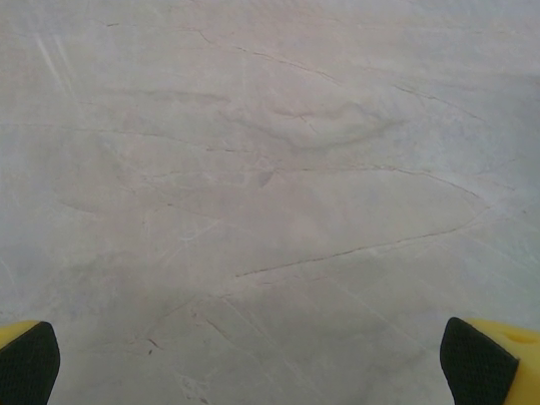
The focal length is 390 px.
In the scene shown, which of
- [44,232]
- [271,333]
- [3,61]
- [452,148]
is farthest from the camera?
[3,61]

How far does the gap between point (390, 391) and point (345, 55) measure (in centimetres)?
19.4

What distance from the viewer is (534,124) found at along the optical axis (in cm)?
21.6

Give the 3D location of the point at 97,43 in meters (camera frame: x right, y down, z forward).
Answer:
(-0.116, -0.107, 0.255)

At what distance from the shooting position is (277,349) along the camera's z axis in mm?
145

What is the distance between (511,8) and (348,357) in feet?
0.92

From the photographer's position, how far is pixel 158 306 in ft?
0.50

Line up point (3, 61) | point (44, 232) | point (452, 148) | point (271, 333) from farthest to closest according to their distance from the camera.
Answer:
point (3, 61) → point (452, 148) → point (44, 232) → point (271, 333)

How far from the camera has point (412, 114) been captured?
0.719 feet

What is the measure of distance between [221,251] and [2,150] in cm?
13.3

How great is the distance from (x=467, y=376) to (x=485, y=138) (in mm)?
158

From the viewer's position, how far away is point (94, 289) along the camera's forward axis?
0.16 metres

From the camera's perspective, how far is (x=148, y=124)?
0.21m

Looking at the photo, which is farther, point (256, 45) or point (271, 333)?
point (256, 45)

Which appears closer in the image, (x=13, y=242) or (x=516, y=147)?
(x=13, y=242)

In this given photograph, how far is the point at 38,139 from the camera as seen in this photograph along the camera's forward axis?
20.3 cm

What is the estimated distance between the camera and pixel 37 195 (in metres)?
0.18

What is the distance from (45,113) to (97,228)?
90 mm

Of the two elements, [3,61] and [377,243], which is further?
[3,61]

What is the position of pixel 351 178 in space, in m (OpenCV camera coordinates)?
(0.039, -0.011, 0.192)

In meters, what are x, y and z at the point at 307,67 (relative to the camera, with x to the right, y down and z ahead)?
(0.023, -0.083, 0.243)

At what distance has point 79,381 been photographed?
0.445 feet

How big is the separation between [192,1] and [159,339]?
0.25 meters
